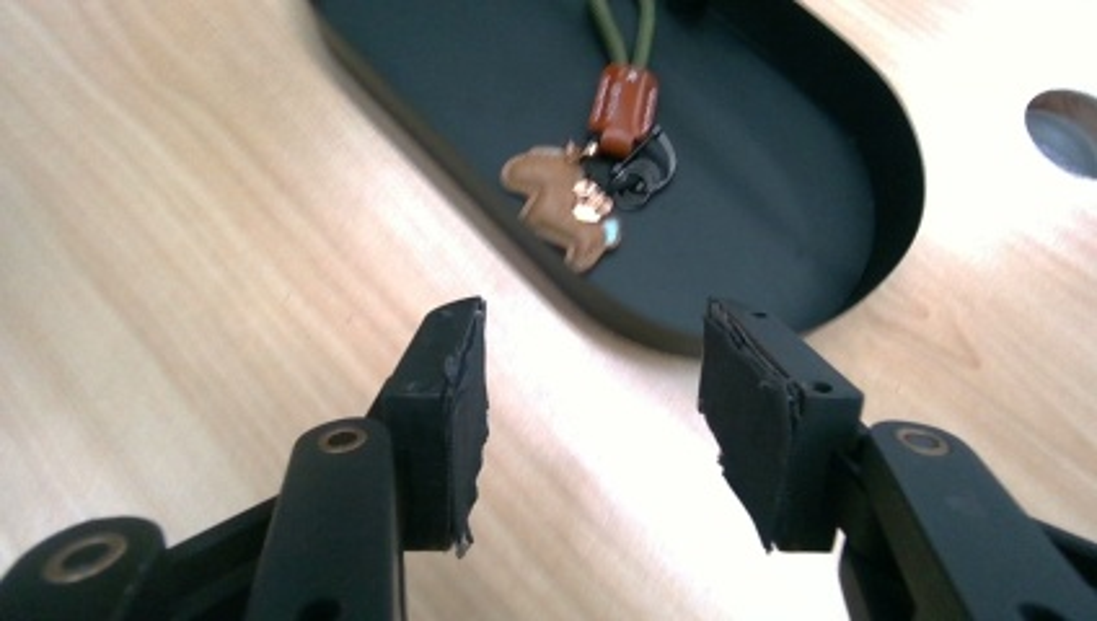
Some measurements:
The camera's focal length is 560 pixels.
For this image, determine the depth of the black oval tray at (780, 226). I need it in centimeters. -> Roughly 23.1 centimeters.
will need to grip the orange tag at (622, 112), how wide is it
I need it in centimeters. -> 2.5 centimeters
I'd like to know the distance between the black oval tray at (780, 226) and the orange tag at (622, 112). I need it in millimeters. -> ~81 millimeters
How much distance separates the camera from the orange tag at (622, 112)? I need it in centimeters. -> It's roughly 23.8 centimeters from the lens.
